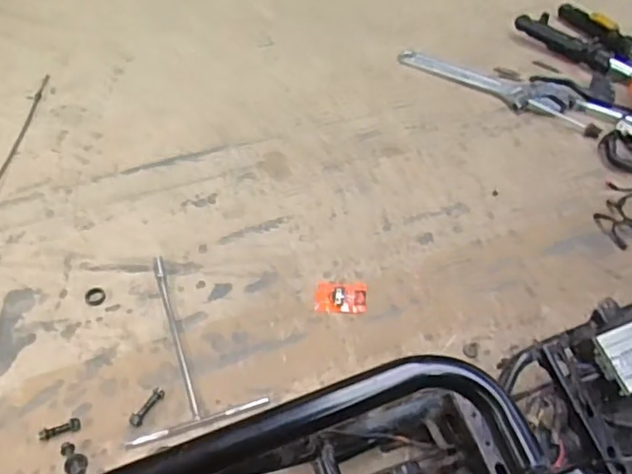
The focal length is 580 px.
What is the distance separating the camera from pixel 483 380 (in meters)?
0.29

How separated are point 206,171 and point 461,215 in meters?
0.46

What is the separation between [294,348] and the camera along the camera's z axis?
81.1 centimetres

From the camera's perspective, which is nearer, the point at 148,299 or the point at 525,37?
the point at 148,299

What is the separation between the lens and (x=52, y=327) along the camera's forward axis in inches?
33.85

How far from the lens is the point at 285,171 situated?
3.422 feet

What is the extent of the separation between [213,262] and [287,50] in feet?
1.96

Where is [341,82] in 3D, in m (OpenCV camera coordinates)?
(0.053, -0.319, 1.204)

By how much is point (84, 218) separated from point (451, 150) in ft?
2.17

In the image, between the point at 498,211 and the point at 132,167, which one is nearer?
the point at 498,211

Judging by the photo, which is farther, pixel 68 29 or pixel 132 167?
pixel 68 29

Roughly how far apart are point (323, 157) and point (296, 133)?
0.09 m

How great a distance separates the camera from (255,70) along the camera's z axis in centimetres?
125.8

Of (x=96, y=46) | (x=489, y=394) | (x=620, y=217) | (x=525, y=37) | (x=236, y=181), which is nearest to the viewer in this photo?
(x=489, y=394)

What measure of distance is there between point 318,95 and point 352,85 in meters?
0.07

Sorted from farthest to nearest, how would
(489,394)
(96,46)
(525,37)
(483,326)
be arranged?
(96,46)
(525,37)
(483,326)
(489,394)

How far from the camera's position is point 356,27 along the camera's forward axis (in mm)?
1327

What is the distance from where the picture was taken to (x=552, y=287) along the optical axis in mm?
857

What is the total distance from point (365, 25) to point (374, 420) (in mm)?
979

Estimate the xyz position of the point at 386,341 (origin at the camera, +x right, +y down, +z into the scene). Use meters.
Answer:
(0.098, 0.146, 0.811)

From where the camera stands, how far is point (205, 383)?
30.69 inches

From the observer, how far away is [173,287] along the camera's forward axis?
89.3 centimetres

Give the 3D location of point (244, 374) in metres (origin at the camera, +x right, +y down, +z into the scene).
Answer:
(-0.096, 0.186, 0.787)
